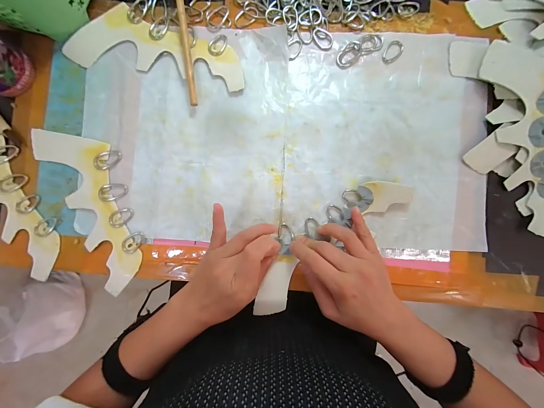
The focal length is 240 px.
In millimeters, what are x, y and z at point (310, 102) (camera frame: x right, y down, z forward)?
(49, -128, 302)

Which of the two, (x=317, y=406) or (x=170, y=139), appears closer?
(x=317, y=406)

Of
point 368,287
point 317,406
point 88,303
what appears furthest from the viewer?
point 88,303

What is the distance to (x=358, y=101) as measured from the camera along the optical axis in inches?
11.88

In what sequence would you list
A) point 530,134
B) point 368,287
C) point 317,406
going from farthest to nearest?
point 530,134 > point 368,287 > point 317,406

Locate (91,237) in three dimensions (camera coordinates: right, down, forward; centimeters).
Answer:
(-22.5, 4.2, 29.9)

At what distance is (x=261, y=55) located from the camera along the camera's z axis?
0.306m

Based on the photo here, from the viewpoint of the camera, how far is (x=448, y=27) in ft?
1.014

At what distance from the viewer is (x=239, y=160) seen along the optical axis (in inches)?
11.85

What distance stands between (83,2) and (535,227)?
611 millimetres

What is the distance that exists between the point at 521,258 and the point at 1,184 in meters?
0.660

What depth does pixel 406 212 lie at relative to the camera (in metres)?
0.298

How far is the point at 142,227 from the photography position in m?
0.302

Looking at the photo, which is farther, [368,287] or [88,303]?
[88,303]

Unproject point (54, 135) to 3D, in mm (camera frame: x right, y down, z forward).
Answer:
(-272, -86, 300)

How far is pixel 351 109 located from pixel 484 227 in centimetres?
22.3

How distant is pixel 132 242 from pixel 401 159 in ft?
1.162

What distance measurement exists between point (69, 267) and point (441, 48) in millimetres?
545

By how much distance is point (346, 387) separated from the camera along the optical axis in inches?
8.06

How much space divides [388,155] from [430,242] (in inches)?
4.77

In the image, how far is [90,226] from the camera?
0.302 m

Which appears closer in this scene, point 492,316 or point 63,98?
point 63,98

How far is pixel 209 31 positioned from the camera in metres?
0.306
